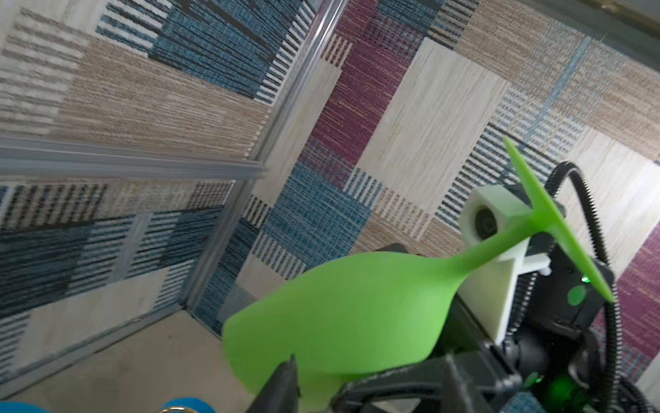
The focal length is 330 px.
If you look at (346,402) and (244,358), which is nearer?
(346,402)

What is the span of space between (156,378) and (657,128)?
40.70 inches

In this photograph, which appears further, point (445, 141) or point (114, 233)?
point (445, 141)

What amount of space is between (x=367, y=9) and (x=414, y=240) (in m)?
0.494

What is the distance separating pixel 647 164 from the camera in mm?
555

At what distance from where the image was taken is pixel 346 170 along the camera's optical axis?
2.510 ft

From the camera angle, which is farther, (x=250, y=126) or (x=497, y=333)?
(x=250, y=126)

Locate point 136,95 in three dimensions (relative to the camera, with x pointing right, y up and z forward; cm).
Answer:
(-26.4, 14.6, 49.4)

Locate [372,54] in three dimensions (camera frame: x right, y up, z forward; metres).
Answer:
(0.097, 0.318, 0.723)

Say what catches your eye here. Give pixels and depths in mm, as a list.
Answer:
- green bowl (339,313): 163 mm

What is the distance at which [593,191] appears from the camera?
591 millimetres

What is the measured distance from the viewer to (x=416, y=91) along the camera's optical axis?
2.274 ft

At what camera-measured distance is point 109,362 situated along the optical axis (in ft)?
2.209

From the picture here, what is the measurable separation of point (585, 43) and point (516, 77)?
13.3 cm

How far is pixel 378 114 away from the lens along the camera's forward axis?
72.8cm

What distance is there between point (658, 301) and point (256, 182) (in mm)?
882

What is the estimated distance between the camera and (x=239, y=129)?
0.730m

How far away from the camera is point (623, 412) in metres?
0.268
